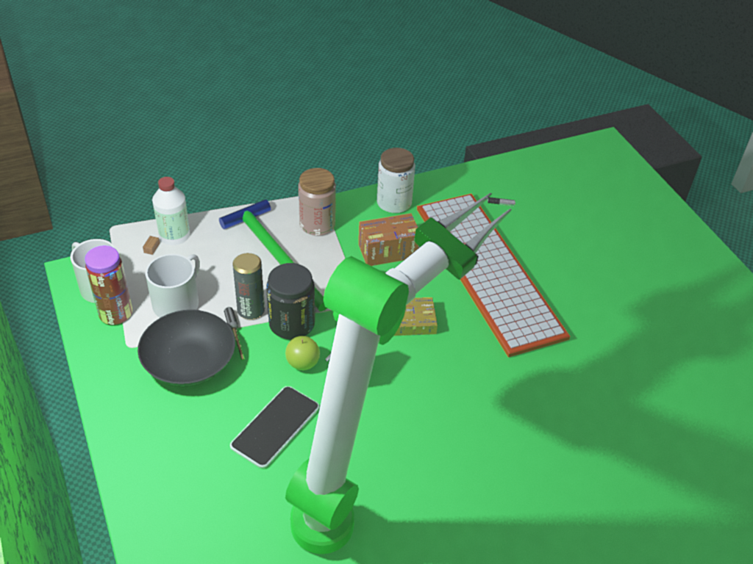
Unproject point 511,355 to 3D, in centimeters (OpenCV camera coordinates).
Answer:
(25.0, 13.6, 172.0)

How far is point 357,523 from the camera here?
1475 millimetres

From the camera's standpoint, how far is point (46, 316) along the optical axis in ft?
8.77

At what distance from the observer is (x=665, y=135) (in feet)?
9.74

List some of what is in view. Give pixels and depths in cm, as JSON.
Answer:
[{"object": "mug", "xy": [172, 276], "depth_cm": 178.3}, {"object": "bowl", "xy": [186, 346], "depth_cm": 170.2}]

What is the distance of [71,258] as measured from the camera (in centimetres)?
172.7

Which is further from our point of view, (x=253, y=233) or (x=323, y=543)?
(x=253, y=233)

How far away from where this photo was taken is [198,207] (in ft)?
9.91

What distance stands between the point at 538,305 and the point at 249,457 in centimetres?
63.4

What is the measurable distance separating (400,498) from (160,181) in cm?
77.6

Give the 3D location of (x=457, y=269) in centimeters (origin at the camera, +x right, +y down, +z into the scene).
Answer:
(12.6, -1.9, 144.9)

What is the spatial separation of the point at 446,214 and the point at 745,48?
1950 millimetres

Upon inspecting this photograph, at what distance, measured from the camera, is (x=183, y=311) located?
1710 millimetres

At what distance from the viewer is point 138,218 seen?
2.97 meters

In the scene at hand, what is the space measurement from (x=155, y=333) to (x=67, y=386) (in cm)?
93.9

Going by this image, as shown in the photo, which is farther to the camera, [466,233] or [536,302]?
[466,233]

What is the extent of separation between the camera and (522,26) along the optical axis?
388.0cm
